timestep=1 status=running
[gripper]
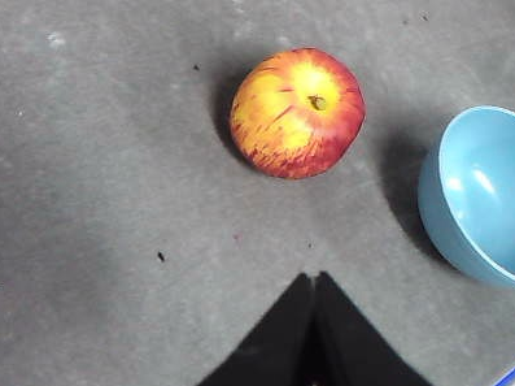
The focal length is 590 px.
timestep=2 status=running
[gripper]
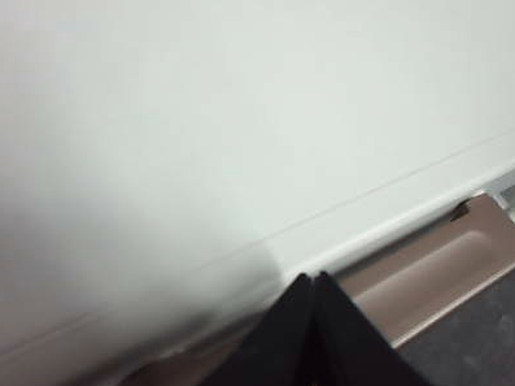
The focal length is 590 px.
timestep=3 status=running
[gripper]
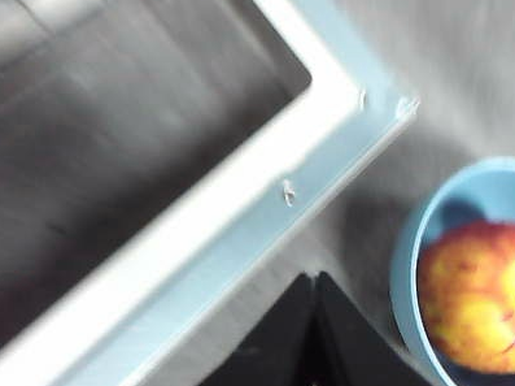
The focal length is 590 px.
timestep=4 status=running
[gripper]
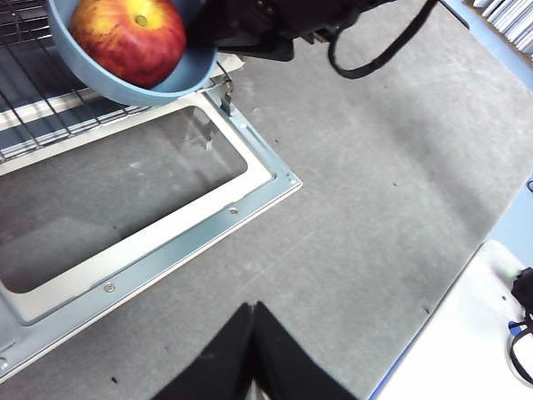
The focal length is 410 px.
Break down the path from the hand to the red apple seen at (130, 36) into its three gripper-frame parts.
8 centimeters to the left, 9 centimeters up and 19 centimeters forward.
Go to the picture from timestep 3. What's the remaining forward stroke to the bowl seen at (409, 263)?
About 13 centimeters.
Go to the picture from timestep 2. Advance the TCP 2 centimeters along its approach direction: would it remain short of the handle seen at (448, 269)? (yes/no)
Yes.
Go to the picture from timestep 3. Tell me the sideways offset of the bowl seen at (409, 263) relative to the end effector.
4 centimeters to the right.
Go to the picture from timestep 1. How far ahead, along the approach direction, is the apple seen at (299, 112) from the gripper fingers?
About 20 centimeters.
